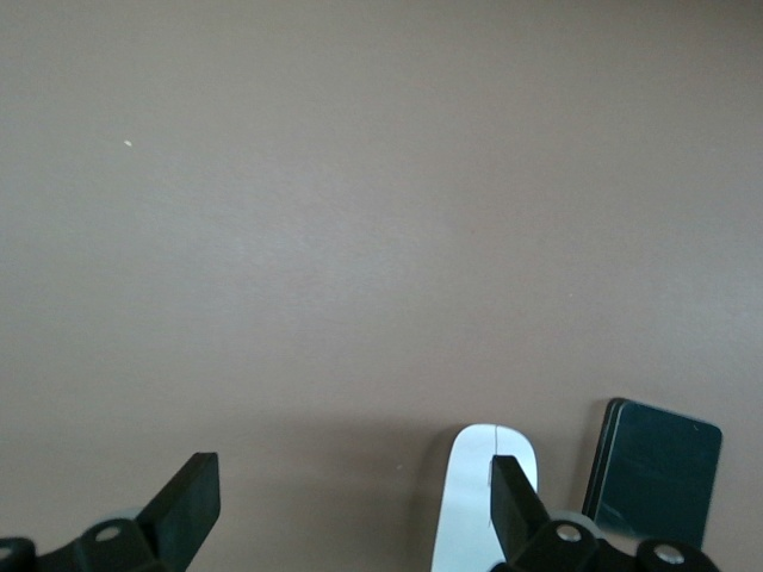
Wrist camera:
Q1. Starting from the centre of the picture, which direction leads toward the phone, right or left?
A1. right

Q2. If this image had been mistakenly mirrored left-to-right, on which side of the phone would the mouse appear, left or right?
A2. right

